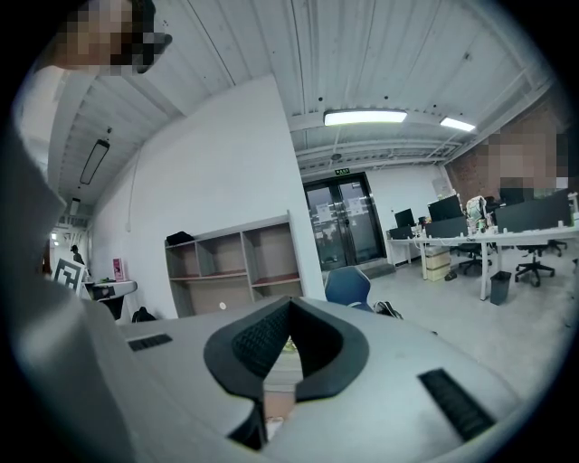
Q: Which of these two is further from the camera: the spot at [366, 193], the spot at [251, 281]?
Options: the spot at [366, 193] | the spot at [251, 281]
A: the spot at [366, 193]
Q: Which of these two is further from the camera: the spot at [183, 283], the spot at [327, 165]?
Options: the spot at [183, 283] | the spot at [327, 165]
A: the spot at [327, 165]
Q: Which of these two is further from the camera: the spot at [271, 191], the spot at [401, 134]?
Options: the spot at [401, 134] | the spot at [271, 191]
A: the spot at [401, 134]
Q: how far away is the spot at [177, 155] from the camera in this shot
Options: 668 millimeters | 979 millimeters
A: 979 millimeters
